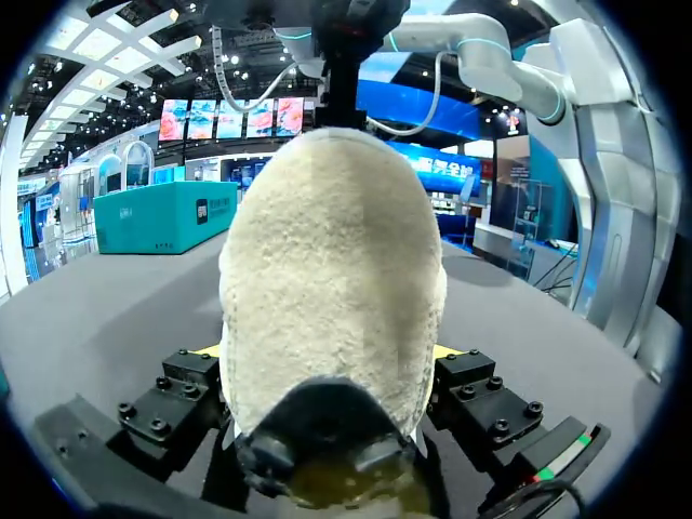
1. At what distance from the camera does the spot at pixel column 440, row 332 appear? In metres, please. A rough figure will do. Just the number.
0.2
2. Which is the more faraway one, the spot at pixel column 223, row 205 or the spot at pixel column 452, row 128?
spot at pixel column 452, row 128
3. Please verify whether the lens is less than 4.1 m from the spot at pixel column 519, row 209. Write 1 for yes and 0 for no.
1
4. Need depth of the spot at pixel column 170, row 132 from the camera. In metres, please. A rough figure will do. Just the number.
3.6
